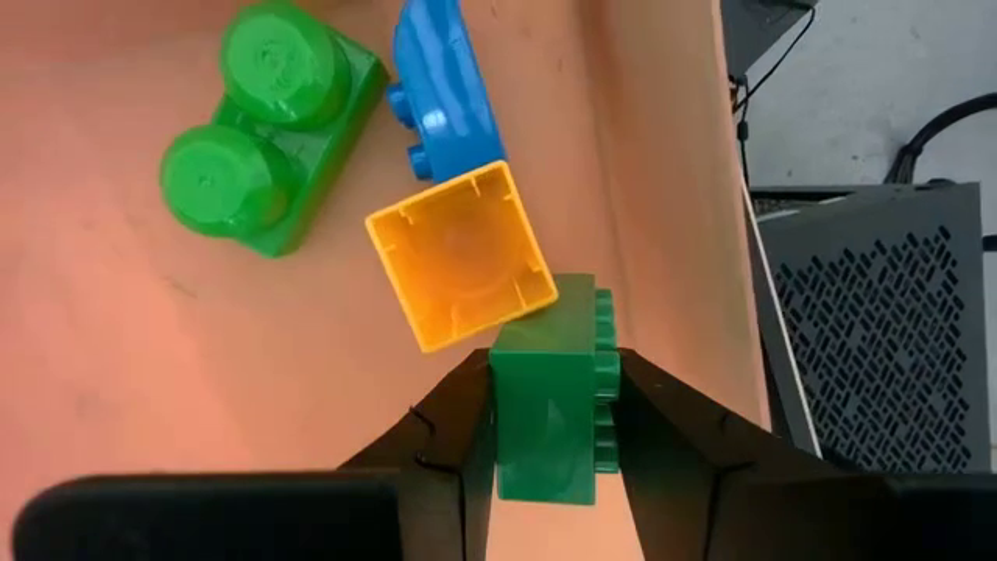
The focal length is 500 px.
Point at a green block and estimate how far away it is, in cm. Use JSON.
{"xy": [251, 170], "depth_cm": 11.8}
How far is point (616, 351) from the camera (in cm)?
9.4
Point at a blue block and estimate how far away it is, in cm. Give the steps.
Location: (438, 100)
Edge pixels: (388, 102), (479, 74)
Size in pixels = √((479 − 388)² + (102 − 74)²) = 95 px
Actual size ≈ 2.3 cm
Distance = focal length × actual size ÷ size in pixels = 500 × 2.3 ÷ 95 = 12.1 cm
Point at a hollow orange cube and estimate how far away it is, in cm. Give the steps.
Location: (455, 240)
Edge pixels: (392, 286), (531, 229)
Size in pixels = √((531 − 392)² + (286 − 229)²) = 150 px
Actual size ≈ 3.1 cm
Distance = focal length × actual size ÷ size in pixels = 500 × 3.1 ÷ 150 = 10.3 cm
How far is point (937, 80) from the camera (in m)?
0.997
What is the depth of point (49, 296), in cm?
15.7
